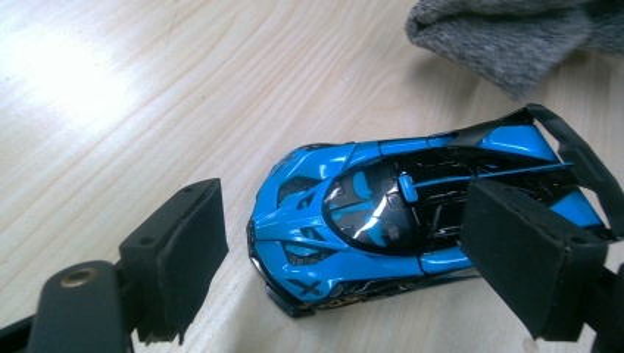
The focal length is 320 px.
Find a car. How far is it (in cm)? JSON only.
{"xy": [353, 227], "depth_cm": 12.4}
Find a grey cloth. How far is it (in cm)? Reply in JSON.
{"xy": [509, 38], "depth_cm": 15.7}
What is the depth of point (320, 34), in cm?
22.2
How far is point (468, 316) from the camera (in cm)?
13.3
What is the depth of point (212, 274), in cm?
8.6
